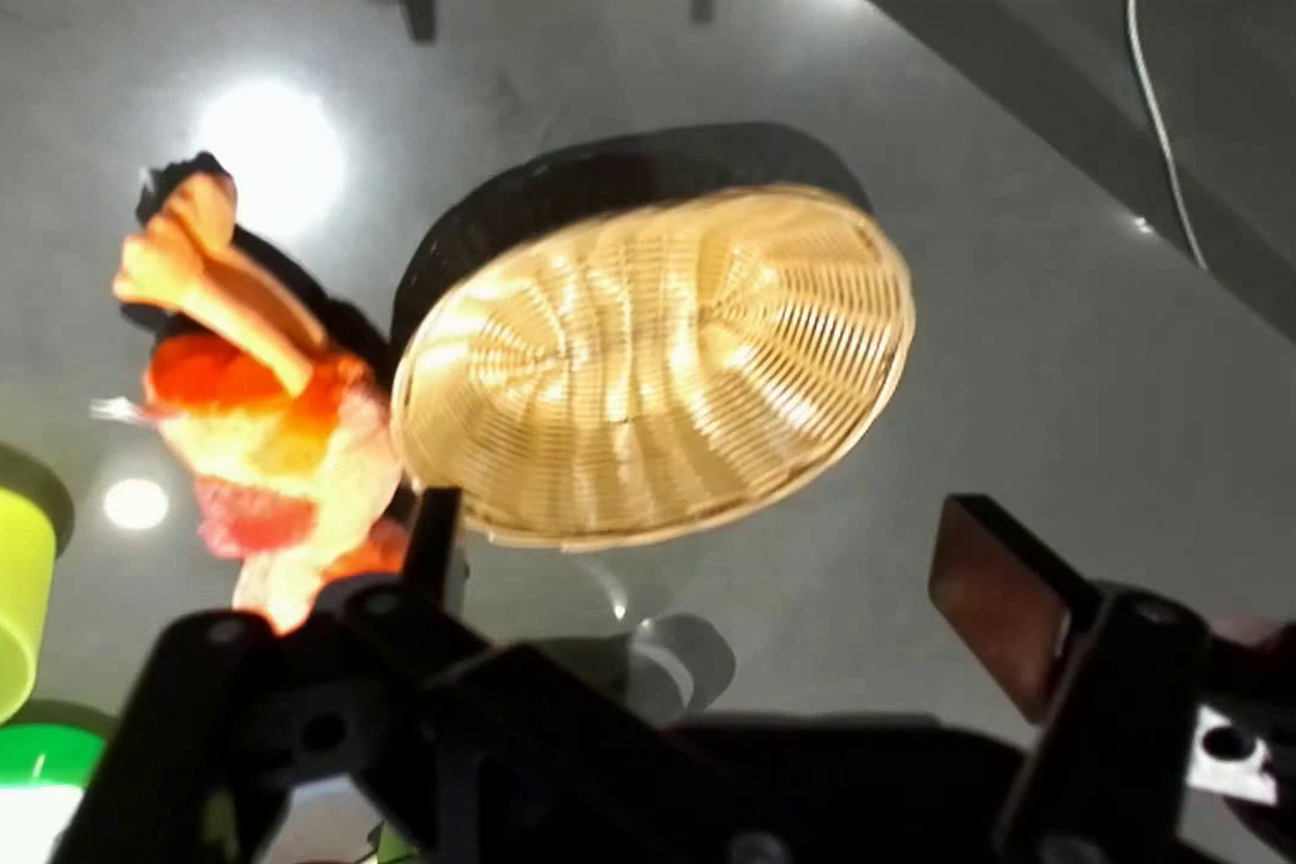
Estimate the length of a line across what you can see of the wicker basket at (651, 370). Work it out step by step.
Physical size ≈ 21.7 cm
Edges: (394, 431), (914, 316)
Apparent size = √((914 - 394)² + (431 - 316)²) = 533 px
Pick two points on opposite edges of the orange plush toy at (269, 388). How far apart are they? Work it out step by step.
Physical size ≈ 7.5 cm
Edges: (163, 438), (347, 352)
Apparent size = √((347 - 163)² + (438 - 352)²) = 203 px
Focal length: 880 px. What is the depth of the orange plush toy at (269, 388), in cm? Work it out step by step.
Distance from the camera = focal length · physical size / apparent size = 880 · 7.5 / 203 = 32.5 cm
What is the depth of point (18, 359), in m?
0.35
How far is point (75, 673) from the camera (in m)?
0.44
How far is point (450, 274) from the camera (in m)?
0.37
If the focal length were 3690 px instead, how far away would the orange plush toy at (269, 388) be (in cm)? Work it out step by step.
Distance from the camera = focal length · physical size / apparent size = 3690 · 7.5 / 203 = 136.3 cm
